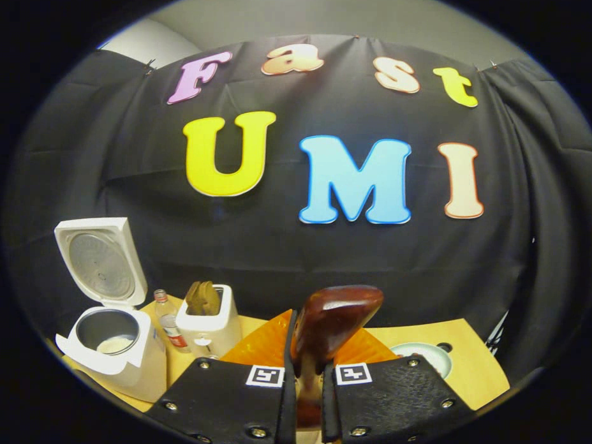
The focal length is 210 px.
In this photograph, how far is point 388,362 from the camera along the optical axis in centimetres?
6.2

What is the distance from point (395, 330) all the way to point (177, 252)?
0.796 metres

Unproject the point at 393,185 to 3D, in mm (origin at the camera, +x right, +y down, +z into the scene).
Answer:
(301, -128, 577)

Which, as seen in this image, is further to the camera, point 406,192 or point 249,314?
point 249,314

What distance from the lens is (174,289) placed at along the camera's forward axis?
0.681m

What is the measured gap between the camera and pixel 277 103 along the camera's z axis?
58.9 cm

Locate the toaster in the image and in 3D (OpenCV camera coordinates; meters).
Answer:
[207, 323], at (-0.182, 0.228, 0.340)

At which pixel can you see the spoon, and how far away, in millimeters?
(337, 310), 63 millimeters

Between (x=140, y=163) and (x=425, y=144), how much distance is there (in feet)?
3.480

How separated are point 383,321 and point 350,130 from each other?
0.740 m

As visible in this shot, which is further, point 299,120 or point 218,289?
point 299,120

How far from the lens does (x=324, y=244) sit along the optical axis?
62.0cm

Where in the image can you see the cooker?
[111,355]

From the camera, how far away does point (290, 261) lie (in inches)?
25.09

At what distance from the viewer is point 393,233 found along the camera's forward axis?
58.6 cm

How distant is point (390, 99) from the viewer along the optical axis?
0.545m

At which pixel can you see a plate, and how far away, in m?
[426, 351], 0.347 m

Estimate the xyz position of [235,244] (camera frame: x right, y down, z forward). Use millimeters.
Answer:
(-197, 83, 649)

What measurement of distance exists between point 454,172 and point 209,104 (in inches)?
36.50

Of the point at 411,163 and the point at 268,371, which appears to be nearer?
the point at 268,371

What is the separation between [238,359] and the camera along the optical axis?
0.075 metres
